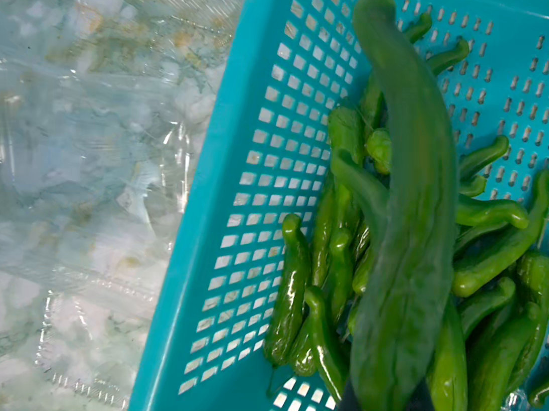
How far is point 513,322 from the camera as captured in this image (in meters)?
0.171

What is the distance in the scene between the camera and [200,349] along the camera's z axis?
19.8 centimetres

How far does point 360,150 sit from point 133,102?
19.9 cm

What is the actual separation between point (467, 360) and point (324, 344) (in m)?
0.083

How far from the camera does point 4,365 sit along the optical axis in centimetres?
36.1

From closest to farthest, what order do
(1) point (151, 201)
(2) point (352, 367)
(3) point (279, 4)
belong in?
(2) point (352, 367)
(3) point (279, 4)
(1) point (151, 201)

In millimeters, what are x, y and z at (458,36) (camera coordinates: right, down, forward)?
(127, -110, 204)

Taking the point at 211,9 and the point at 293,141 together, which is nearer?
the point at 293,141

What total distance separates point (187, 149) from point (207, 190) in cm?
13.0

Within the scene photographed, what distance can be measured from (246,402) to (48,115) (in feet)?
0.884

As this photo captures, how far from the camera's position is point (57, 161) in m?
0.335

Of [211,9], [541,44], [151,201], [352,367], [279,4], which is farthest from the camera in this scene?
[151,201]

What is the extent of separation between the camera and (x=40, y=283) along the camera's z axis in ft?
1.133

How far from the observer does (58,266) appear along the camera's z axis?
0.338 meters

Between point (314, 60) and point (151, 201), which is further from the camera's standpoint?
point (151, 201)

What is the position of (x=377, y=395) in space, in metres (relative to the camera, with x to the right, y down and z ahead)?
(0.021, 0.036, 0.069)

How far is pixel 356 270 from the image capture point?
20.8cm

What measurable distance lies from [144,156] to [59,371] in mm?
175

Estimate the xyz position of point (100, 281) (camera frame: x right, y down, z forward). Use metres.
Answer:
(-0.130, 0.054, 0.323)

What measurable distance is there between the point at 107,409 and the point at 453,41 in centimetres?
37.3

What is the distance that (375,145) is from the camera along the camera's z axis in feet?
0.606

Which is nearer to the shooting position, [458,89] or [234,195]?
[234,195]

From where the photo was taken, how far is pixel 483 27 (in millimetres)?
197
